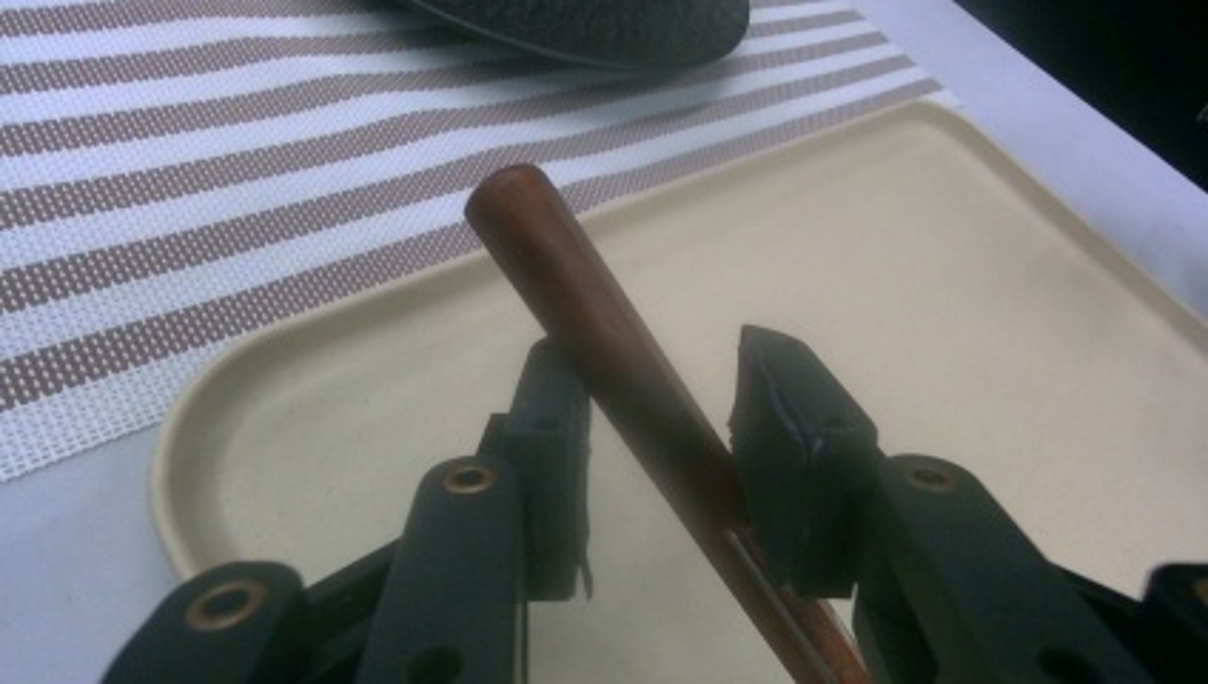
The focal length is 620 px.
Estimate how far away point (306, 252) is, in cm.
16.3
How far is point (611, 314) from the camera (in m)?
0.086
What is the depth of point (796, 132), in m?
0.284
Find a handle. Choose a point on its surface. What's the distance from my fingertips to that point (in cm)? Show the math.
Where the fingertips would meet: at (657, 383), depth ≈ 11.4 cm
Handle: at (599, 306), depth ≈ 8.5 cm
Forward = object depth − fingertip depth = 8.5 − 11.4 = -2.9 cm
Right of the fingertips ≈ -1.0 cm
Down from the fingertips ≈ -1.2 cm
Straight-line distance = √(forward² + right² + down²) = √((-2.9)² + (-1.0)² + (-1.2)²) = 3.3 cm
